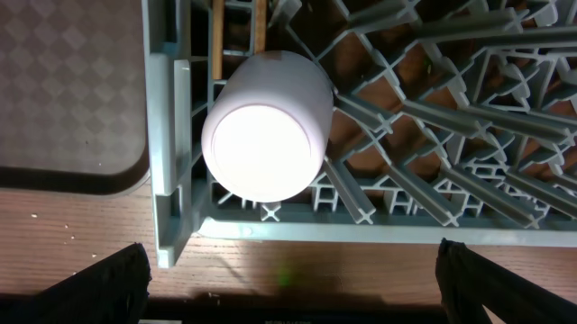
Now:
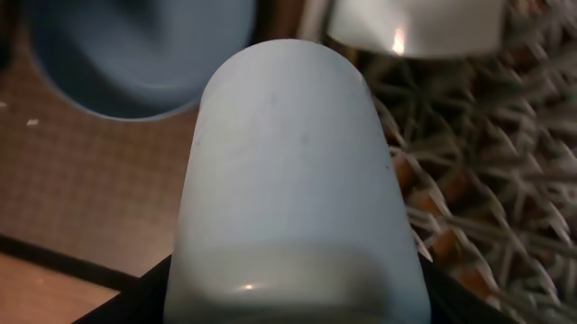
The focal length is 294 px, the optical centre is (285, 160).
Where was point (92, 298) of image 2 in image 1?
[4, 203]
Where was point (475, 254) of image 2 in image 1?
[449, 69]
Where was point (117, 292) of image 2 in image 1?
on the gripper
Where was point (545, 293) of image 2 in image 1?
[517, 103]
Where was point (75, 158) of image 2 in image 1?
out of view
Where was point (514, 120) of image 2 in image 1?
out of view
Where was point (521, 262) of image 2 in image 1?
[498, 72]
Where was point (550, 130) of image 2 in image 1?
out of view
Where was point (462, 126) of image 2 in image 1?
out of view
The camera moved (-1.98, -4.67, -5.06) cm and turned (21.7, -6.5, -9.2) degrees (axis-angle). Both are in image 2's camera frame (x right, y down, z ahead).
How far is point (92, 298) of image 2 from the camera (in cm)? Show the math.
In image 1: (4, 203)
Lens distortion: small
Without the rotation = (4, 203) rotated by (-21.7, 6.5, 9.2) degrees = (26, 272)
Parallax in x = 26 - 92 = -66 px
Pixels from centre = 26 - 285 = -259 px
Depth = (focal length · move right - pixels from centre · move ahead) / parallax = (294 · (-1.98) - (-259) · (-5.06)) / (-66) = (-582.12 - 1310.54) / (-66) = -1892.66 / (-66) = 28.7 cm
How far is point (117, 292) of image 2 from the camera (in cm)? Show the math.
In image 1: it moves with the camera, so can't triangulate
Estimated depth ≈ 6.6 cm
